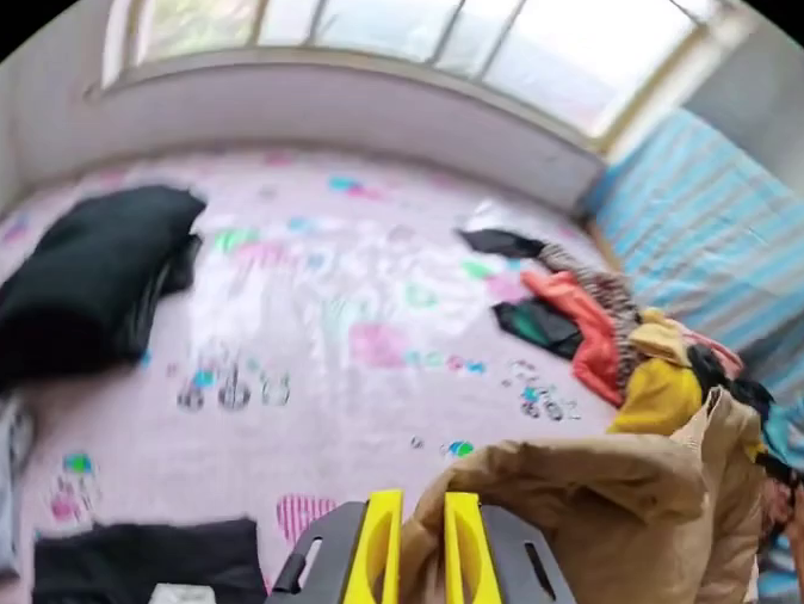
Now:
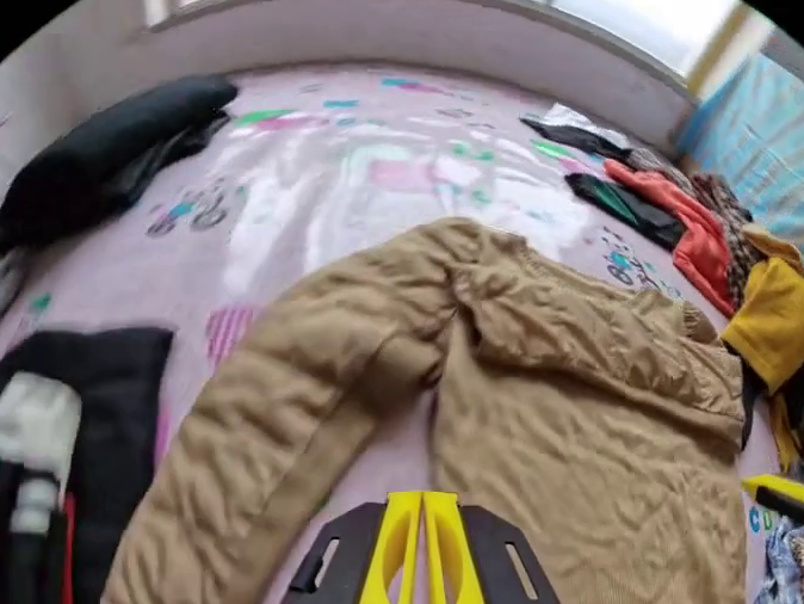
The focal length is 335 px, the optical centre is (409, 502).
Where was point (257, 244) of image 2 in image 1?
[287, 434]
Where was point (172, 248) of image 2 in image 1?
[212, 429]
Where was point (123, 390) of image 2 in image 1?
[239, 573]
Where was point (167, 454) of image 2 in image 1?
out of view
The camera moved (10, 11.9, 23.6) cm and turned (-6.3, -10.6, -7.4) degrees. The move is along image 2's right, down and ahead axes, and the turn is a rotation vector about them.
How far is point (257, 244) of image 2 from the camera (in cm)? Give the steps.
Match in image 1: (287, 434)
Lens distortion: too large to triangulate
Depth ≈ 30.9 cm
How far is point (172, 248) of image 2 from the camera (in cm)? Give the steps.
Match in image 1: (212, 429)
Lens distortion: too large to triangulate
Depth ≈ 29.5 cm
